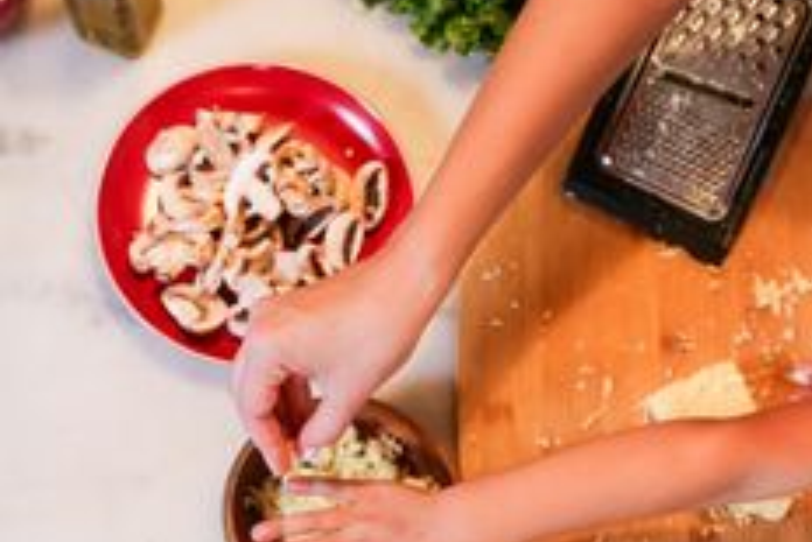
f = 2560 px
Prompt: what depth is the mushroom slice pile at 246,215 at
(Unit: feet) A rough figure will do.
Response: Roughly 5 ft.

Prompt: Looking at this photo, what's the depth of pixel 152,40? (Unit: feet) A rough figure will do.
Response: Roughly 5 ft.

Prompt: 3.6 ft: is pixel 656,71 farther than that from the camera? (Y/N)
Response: Y.

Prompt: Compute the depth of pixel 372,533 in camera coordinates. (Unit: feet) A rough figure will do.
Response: Roughly 5 ft.

